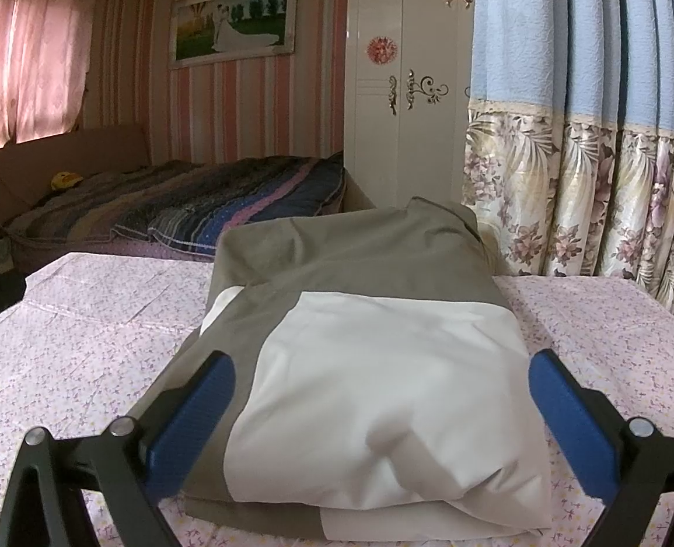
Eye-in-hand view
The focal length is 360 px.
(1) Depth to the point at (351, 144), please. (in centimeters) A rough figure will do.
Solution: The point at (351, 144) sits about 246 centimeters away.
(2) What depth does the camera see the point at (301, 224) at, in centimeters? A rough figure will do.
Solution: It's roughly 39 centimeters from the lens.
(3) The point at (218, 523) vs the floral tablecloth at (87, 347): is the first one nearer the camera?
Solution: Yes.
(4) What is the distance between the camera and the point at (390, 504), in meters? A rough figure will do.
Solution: 0.14 meters from the camera.
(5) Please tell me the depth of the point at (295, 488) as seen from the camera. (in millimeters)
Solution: Maybe 146 millimeters.
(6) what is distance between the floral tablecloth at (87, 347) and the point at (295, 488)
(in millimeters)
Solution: My estimate is 321 millimeters.
